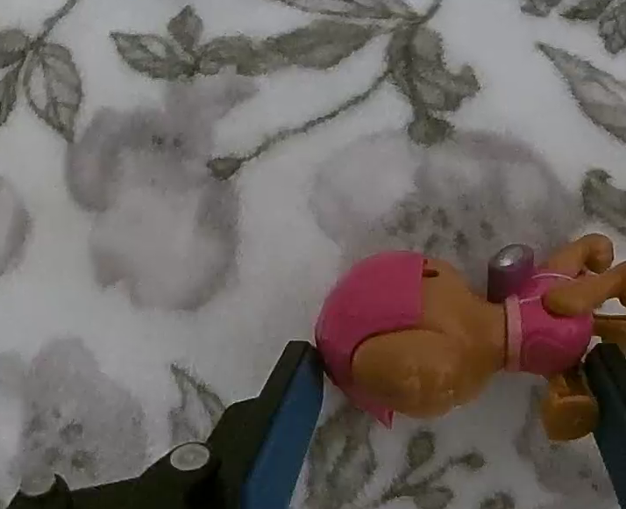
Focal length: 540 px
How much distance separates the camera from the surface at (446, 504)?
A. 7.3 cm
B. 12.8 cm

B.

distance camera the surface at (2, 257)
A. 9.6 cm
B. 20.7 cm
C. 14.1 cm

C.

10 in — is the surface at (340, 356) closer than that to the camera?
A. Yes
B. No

A.

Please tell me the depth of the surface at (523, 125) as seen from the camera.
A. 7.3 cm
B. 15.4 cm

B.

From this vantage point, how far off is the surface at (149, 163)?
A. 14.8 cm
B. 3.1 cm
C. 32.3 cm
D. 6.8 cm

A.

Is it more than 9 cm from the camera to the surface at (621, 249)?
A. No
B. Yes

B.

